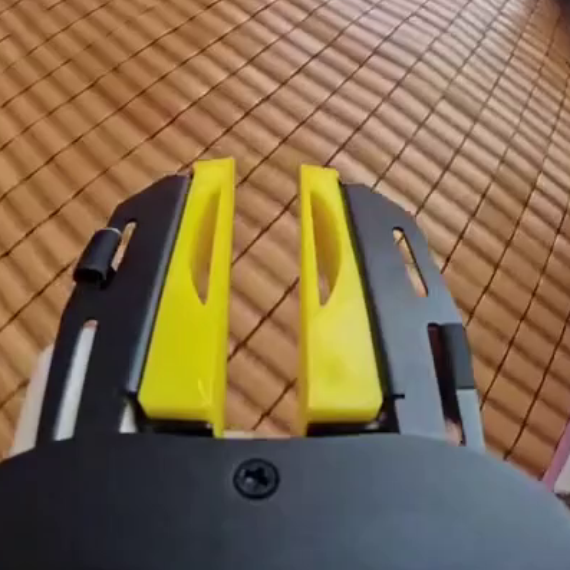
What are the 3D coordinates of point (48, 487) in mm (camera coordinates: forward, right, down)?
(52, -33, 32)

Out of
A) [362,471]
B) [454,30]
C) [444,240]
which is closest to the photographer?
[362,471]

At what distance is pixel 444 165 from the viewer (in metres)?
0.38

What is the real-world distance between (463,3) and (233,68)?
39.5cm

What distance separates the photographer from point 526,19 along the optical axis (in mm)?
492

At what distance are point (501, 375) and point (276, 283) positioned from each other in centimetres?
21.2

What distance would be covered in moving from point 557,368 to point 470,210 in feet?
0.58

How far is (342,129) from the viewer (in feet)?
1.22

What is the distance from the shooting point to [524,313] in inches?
13.86

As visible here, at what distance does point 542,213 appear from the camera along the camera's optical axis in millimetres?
388

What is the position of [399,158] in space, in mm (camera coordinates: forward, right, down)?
(376, 115, -120)

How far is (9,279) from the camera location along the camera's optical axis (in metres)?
0.28

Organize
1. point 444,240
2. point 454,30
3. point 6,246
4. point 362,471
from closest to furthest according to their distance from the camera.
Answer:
point 362,471 < point 6,246 < point 444,240 < point 454,30

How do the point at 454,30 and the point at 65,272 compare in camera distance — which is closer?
the point at 65,272

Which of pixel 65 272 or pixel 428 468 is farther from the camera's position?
pixel 65 272

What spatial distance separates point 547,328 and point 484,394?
10.3cm

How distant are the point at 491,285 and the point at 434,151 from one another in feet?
0.48

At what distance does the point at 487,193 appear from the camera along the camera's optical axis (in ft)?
1.25

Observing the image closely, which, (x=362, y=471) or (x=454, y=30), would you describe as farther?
(x=454, y=30)

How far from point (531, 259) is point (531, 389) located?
12.9 cm

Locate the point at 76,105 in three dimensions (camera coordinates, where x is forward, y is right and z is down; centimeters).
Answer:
(32.2, -19.8, -15.7)

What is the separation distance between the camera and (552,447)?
1.060ft

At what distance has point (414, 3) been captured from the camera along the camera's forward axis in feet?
1.48
